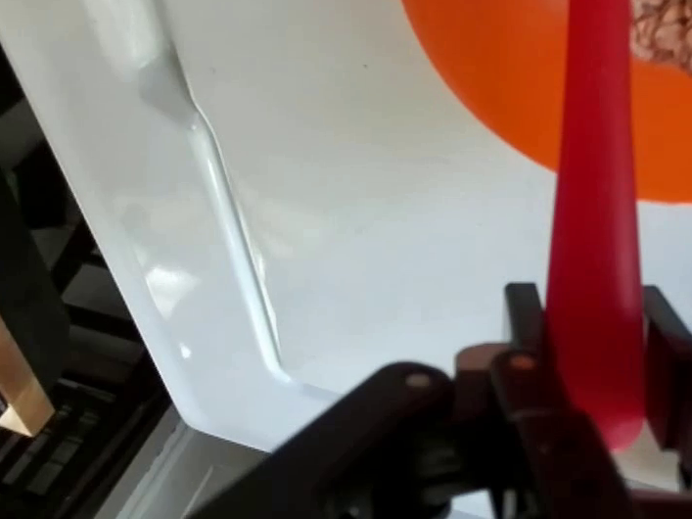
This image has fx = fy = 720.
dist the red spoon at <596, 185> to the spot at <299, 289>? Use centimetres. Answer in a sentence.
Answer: The segment joining the red spoon at <596, 185> and the spot at <299, 289> has a length of 21.8 centimetres.
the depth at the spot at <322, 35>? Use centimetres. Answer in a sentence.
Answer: The camera sees the spot at <322, 35> at a depth of 23.4 centimetres.
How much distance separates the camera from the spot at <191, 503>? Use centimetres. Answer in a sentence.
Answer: Looking through the camera, the spot at <191, 503> is about 163.6 centimetres away.
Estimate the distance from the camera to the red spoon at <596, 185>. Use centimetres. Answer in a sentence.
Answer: The estimated depth of the red spoon at <596, 185> from the camera is 13.8 centimetres.
